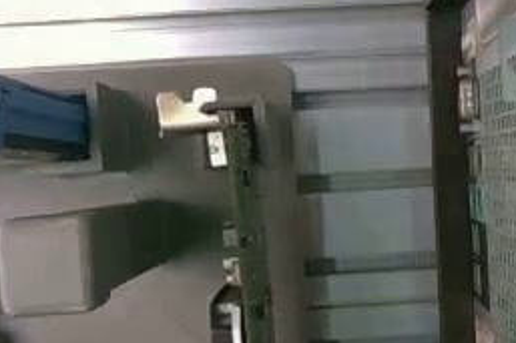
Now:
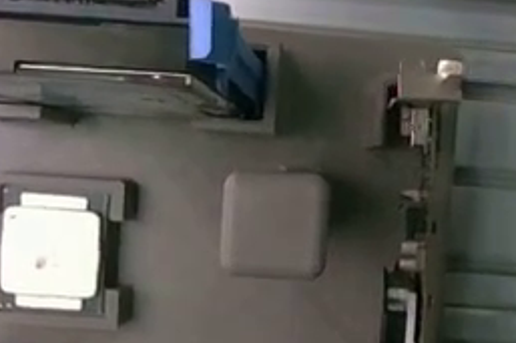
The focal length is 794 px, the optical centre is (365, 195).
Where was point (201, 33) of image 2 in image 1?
out of view
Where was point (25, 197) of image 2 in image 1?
out of view
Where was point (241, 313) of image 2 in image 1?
out of view
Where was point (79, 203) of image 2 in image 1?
out of view
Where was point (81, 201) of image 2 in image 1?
out of view
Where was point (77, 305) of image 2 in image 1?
out of view
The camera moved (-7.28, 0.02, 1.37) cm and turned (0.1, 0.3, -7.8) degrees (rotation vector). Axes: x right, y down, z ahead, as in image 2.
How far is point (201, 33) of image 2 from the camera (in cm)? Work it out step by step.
In image 1: out of view, so can't triangulate
Estimated depth ≈ 19.6 cm
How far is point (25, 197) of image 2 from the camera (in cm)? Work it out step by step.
In image 1: out of view, so can't triangulate
Estimated depth ≈ 34.0 cm
